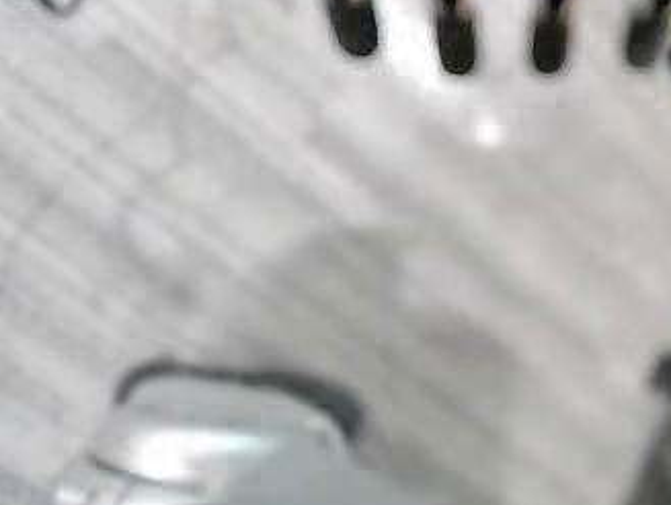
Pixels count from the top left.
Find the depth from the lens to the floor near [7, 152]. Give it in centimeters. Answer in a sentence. The floor near [7, 152] sits 54.0 cm from the camera.
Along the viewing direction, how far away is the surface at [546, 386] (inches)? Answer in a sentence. Along the camera's viewing axis, the surface at [546, 386] is 24.8 in out.
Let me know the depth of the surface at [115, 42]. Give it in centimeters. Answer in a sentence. The distance between the lens and the surface at [115, 42] is 56.8 cm.
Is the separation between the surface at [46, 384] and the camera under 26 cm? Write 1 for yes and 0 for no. 0
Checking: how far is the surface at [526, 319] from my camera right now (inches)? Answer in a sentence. From the lens, the surface at [526, 319] is about 25.0 in away.
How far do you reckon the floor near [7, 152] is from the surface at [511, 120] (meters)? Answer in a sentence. The distance separating the floor near [7, 152] and the surface at [511, 120] is roughly 0.461 m.
